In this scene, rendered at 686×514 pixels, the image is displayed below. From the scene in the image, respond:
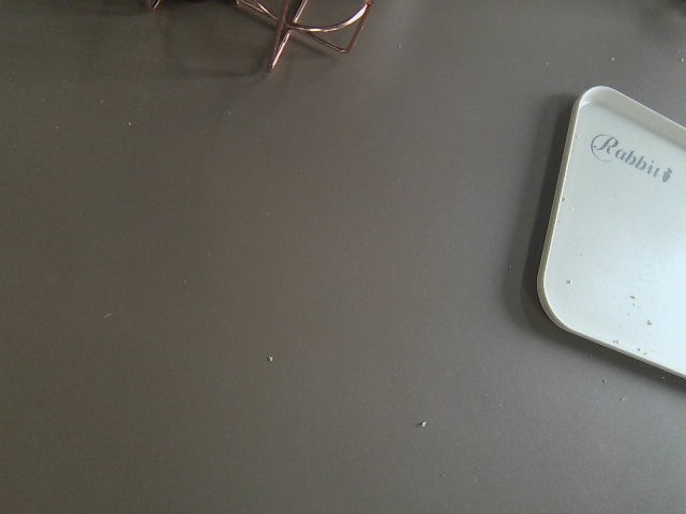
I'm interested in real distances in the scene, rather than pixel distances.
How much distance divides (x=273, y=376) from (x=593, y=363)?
0.809 ft

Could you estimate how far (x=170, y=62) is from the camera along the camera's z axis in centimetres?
33.5

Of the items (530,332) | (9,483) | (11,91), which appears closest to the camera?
(9,483)

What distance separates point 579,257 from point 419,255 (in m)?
0.139

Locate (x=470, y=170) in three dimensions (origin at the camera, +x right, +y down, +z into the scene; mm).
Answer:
(98, -69, 386)

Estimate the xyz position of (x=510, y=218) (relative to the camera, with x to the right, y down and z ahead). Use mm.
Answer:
(130, -32, 388)

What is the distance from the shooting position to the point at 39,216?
11.55 inches

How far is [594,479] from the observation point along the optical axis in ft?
1.193

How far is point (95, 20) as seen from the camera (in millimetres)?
326

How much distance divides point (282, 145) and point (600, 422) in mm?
313

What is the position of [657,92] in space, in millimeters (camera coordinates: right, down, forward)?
(293, -157, 463)

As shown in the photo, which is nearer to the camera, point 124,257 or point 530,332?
point 124,257

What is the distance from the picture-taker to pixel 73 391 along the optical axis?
280 millimetres

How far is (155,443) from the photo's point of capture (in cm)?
28.7

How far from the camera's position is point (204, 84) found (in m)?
0.339

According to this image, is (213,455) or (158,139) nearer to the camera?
(213,455)

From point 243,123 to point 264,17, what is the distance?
0.283 feet

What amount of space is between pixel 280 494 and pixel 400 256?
173 mm

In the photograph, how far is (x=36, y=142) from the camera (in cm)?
30.1

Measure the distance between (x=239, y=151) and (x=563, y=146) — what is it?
268 mm

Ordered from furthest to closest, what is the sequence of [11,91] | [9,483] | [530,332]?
[530,332] → [11,91] → [9,483]

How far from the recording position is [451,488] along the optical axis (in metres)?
0.332

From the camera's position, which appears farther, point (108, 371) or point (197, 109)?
point (197, 109)
